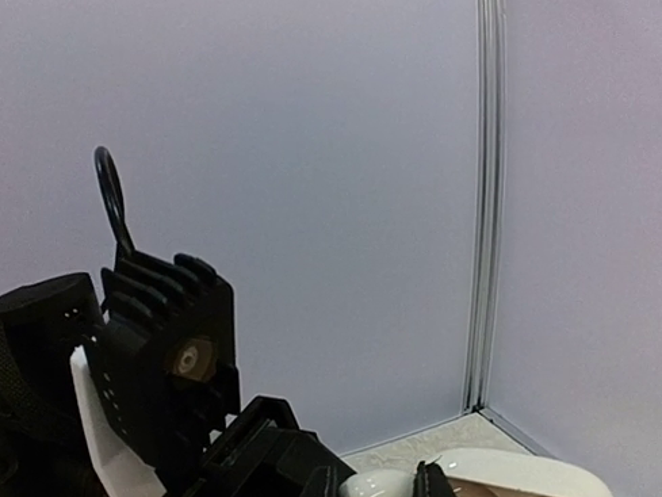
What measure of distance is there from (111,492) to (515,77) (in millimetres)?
715

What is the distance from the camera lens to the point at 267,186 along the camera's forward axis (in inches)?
23.41

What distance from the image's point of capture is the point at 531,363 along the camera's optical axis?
2.215ft

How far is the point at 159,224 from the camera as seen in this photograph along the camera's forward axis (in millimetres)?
551

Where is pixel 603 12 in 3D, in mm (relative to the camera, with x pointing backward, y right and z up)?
(-468, 344, 306)

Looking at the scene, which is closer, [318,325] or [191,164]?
[191,164]

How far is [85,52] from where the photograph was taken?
470 mm

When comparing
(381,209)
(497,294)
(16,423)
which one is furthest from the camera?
(497,294)

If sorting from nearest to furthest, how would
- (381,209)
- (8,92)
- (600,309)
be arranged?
(8,92) → (600,309) → (381,209)

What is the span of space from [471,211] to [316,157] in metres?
0.284

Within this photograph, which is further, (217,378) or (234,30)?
(234,30)

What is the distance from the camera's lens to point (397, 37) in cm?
61.5

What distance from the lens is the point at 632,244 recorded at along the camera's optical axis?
0.487 meters

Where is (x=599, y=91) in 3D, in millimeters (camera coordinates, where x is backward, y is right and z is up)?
(-502, 342, 205)

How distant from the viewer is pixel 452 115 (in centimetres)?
67.8

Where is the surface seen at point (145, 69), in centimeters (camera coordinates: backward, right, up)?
(-50.3, -22.8, 21.4)

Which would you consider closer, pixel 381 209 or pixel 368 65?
pixel 368 65

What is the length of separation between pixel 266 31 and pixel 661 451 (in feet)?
2.449

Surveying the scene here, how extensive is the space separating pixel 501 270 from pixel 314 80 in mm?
424

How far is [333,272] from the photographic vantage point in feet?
2.157

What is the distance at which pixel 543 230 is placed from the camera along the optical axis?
63.1 centimetres

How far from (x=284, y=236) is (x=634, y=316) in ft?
1.546

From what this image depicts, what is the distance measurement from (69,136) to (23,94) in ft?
0.269
